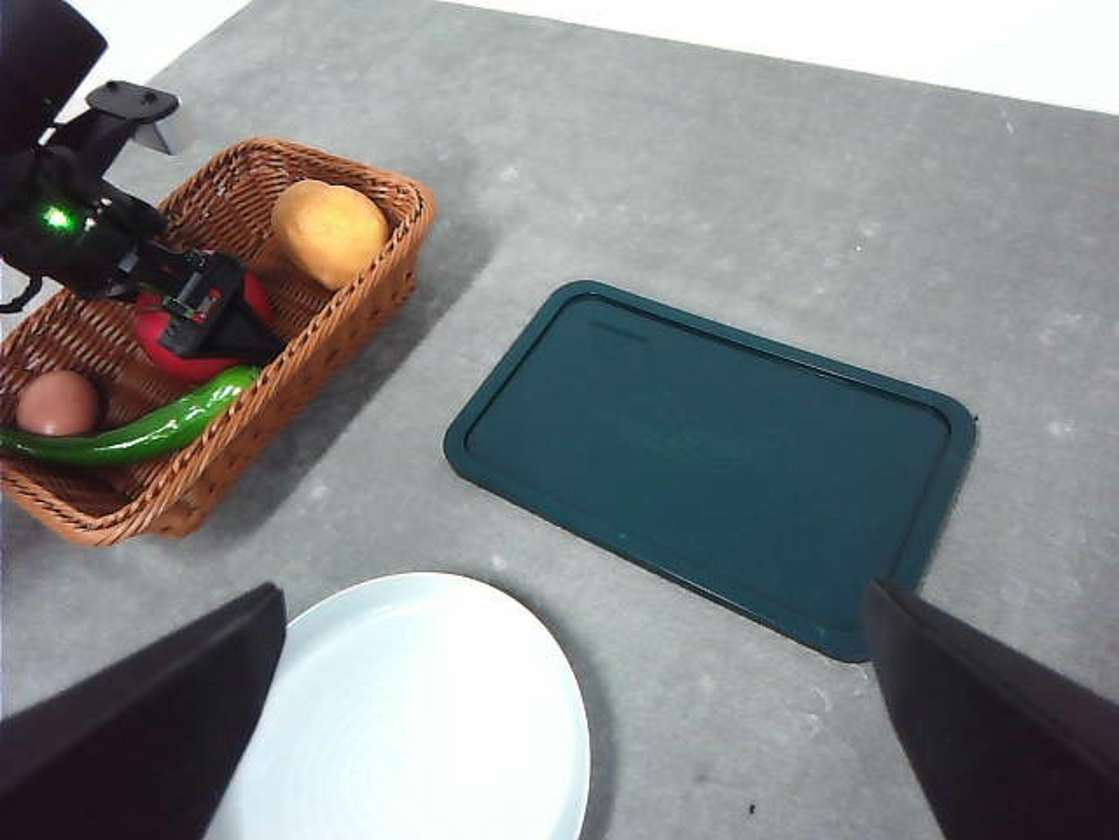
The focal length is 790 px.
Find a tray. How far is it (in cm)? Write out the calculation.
Pixel: (766, 473)
Edges: (512, 345), (933, 547)
Size in the image = √((933 − 512)² + (547 − 345)²) = 467 px
Actual size ≈ 26.9 cm
Distance = focal length × actual size ÷ size in the image = 790 × 26.9 ÷ 467 = 45.5 cm
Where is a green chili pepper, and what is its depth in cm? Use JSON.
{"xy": [165, 429], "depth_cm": 47.1}
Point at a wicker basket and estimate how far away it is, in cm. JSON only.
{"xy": [219, 210], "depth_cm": 57.7}
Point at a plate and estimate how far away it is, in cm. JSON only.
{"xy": [425, 716], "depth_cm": 38.1}
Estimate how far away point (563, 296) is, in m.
0.527
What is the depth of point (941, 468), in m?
0.414
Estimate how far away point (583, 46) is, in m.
0.715
